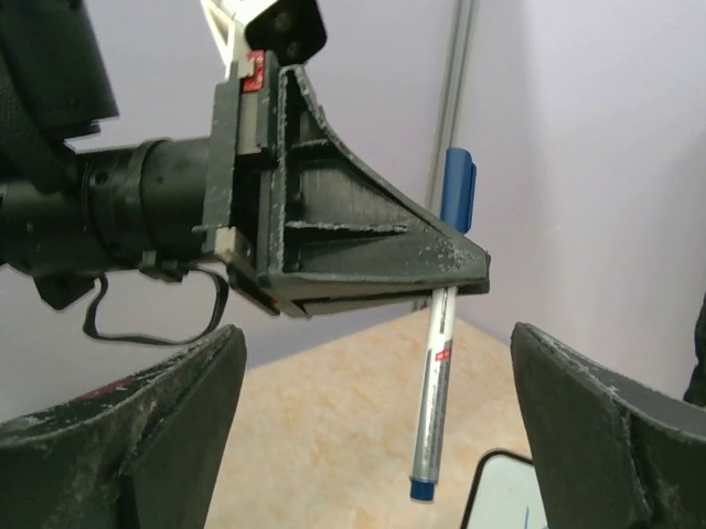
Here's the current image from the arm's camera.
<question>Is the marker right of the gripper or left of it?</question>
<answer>Right</answer>
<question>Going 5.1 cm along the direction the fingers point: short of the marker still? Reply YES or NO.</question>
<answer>YES</answer>
